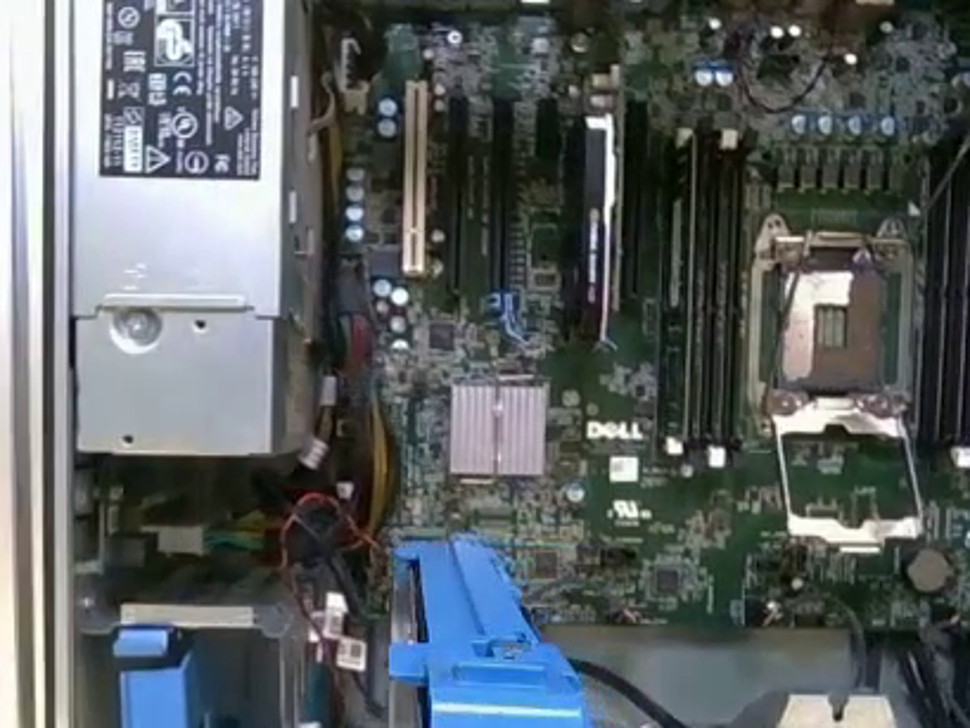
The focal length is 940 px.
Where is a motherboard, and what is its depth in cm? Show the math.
Location: (681, 269)
Edges: (680, 622), (686, 3)
Size in pixels = √((686 − 680)² + (622 − 3)²) = 619 px
True size ≈ 29.1 cm
Depth = focal length × true size / size in pixels = 940 × 29.1 / 619 = 44.2 cm
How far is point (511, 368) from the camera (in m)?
0.443
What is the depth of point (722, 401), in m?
0.441
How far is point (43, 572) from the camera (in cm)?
30.1
